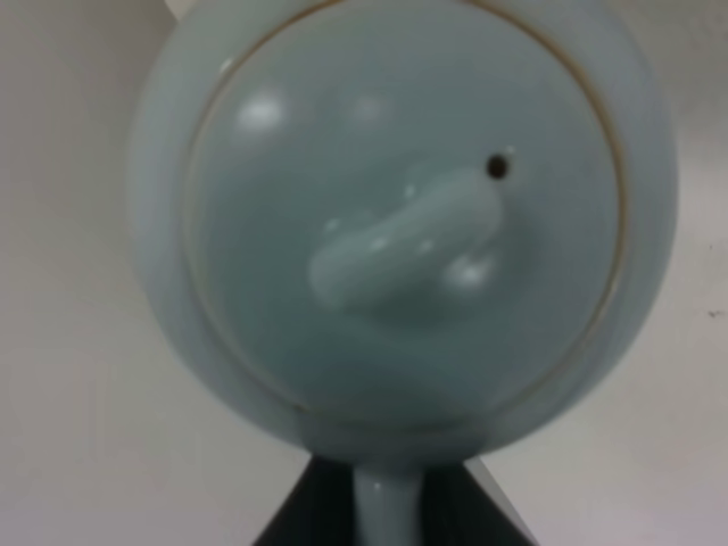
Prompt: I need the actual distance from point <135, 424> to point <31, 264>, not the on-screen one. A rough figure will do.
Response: Around 8 cm.

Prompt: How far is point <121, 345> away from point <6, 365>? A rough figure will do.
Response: Best guess: 4 cm.

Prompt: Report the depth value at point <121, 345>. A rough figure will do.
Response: About 30 cm from the camera.

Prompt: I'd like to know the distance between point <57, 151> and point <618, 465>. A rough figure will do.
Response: roughly 27 cm

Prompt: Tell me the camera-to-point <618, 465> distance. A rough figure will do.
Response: Depth: 31 cm.

